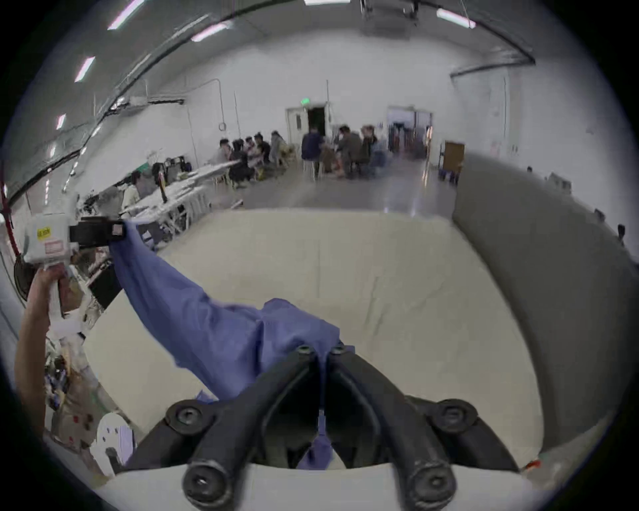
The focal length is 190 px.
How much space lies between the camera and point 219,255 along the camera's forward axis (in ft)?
3.013

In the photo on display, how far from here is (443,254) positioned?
82.4cm

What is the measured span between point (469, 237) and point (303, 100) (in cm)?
683.7

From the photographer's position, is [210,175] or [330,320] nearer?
[330,320]

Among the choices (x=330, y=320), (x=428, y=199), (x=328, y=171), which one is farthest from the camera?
(x=328, y=171)

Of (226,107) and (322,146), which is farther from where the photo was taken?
(226,107)

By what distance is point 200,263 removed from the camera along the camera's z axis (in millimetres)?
872

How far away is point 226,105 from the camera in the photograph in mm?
5229

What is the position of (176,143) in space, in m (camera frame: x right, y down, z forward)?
(-6.694, -5.252, 6.182)

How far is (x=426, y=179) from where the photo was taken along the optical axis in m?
4.369

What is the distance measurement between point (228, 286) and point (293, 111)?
6.956 metres

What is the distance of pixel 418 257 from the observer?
2.690 feet

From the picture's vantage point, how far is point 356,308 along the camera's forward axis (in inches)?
24.38

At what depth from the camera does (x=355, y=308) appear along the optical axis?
2.032 ft

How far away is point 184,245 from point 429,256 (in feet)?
4.753

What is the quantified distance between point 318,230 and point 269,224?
33.7cm

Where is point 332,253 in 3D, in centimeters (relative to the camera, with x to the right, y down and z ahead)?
(6.2, -0.9, 88.1)

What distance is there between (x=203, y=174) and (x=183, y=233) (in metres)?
1.188

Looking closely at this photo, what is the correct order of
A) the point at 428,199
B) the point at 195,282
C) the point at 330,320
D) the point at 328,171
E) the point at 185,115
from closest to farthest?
the point at 330,320, the point at 195,282, the point at 428,199, the point at 328,171, the point at 185,115

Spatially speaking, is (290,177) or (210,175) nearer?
(210,175)

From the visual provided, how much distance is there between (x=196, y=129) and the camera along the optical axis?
5.807 metres

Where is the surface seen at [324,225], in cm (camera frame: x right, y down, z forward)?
(3.4, -18.3, 112.1)

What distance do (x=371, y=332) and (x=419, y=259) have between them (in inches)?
18.13
